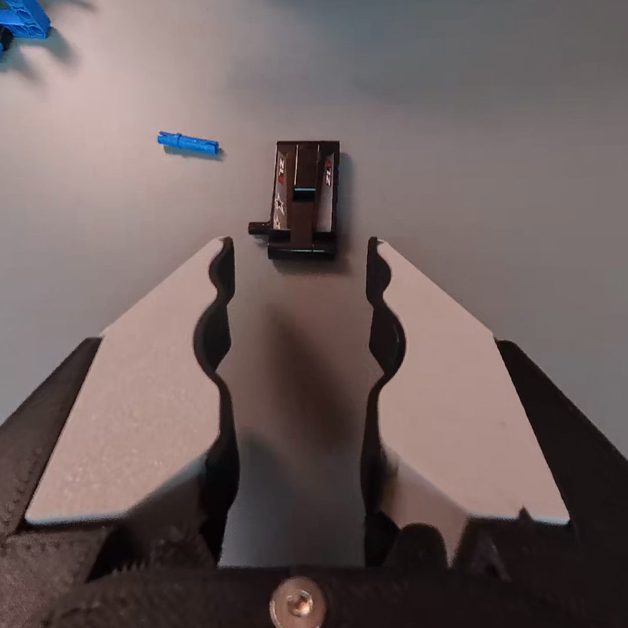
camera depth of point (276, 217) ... 6.5 inches
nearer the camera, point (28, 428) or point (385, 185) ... Point (28, 428)
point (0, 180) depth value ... 7.3 inches
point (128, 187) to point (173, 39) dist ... 2.9 inches
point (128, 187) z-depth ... 7.1 inches
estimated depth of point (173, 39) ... 7.7 inches
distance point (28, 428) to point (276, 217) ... 4.3 inches
